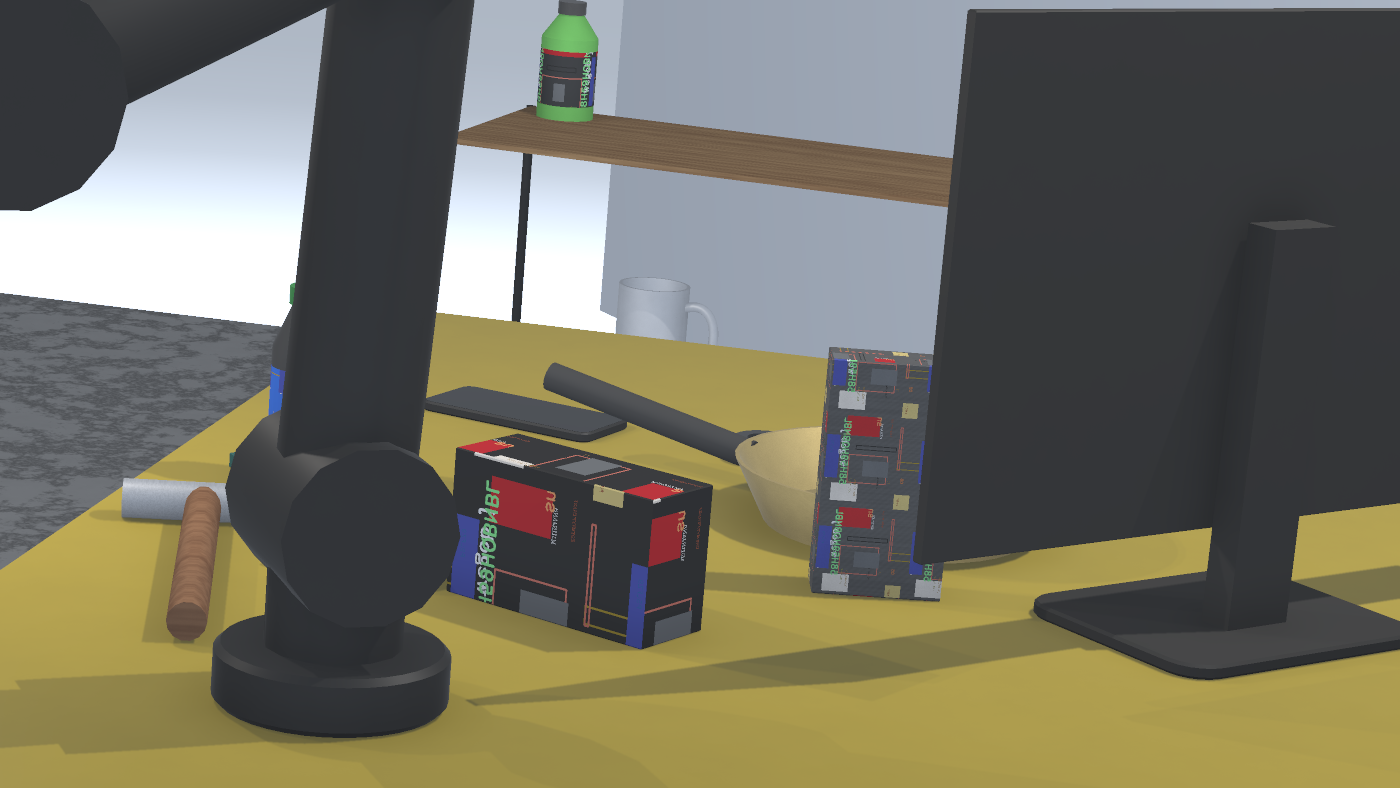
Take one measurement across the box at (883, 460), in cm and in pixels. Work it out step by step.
Real size ≈ 16.7 cm
Opposite edges: (873, 596), (892, 351)
Apparent size = √((892 − 873)² + (596 − 351)²) = 246 px
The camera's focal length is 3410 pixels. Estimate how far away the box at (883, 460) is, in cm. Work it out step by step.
Distance = focal length × real size / apparent size = 3410 × 16.7 / 246 = 231.5 cm
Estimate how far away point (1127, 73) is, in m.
2.119
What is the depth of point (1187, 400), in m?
2.219
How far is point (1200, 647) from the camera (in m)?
2.211
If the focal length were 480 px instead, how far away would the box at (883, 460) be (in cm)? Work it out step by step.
Distance = focal length × real size / apparent size = 480 × 16.7 / 246 = 32.6 cm
